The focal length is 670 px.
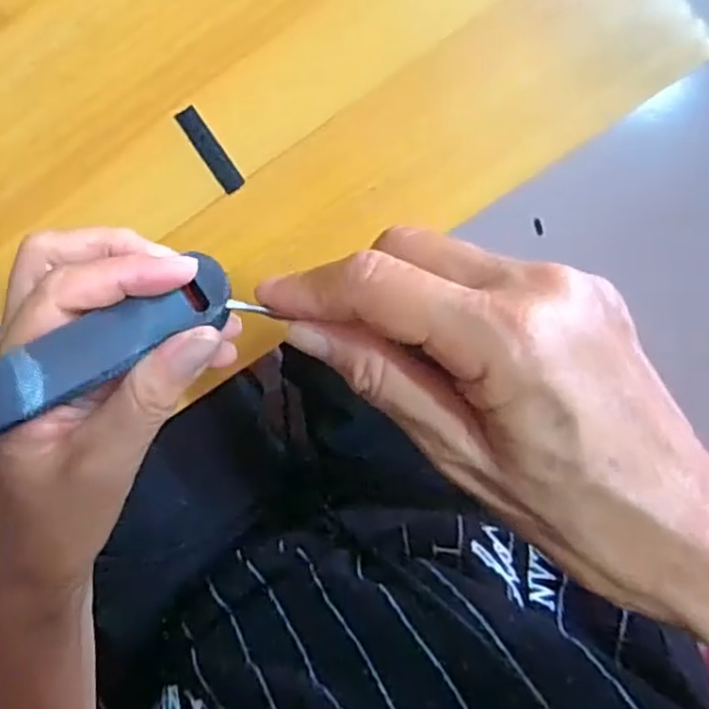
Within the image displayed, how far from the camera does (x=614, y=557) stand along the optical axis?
203mm

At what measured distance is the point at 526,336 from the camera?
0.605 feet

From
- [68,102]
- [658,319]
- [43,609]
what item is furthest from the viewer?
[658,319]

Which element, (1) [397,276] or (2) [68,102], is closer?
(1) [397,276]

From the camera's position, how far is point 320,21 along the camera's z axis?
30.1cm

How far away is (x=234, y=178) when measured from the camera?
0.311 meters

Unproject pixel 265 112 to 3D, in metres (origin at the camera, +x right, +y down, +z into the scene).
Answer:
(-0.043, -0.117, 0.308)

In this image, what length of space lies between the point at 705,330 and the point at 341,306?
2.793 ft

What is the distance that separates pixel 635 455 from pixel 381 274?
7.6cm

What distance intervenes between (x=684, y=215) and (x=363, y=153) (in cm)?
70.3

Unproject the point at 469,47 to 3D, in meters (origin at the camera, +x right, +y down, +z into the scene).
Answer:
(0.052, -0.143, 0.305)

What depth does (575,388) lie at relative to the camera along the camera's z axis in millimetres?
191

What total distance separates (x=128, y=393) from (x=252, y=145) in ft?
0.489

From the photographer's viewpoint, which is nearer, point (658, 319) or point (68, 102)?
point (68, 102)

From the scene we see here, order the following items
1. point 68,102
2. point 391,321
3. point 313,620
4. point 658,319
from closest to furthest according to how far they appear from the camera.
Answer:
point 391,321 → point 68,102 → point 313,620 → point 658,319

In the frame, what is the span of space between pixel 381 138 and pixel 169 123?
0.337 feet

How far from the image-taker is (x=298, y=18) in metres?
0.301

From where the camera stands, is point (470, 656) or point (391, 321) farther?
point (470, 656)

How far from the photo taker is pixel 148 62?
11.72 inches

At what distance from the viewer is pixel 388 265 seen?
0.196 meters

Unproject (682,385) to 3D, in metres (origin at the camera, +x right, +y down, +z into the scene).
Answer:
(0.394, 0.020, 0.985)

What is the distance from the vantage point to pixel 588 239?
38.10 inches
